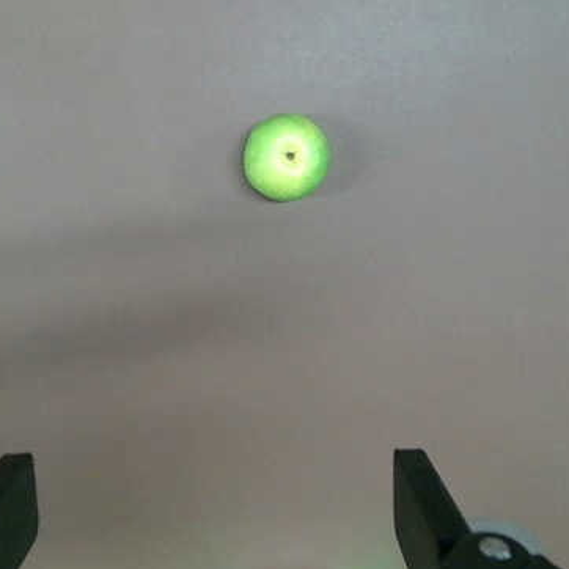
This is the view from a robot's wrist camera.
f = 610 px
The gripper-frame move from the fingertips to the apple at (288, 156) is 1.7 inches right, 3.6 inches up and 15.3 inches forward.
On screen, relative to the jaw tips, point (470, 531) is lower.
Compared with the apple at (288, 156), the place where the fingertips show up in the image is lower.
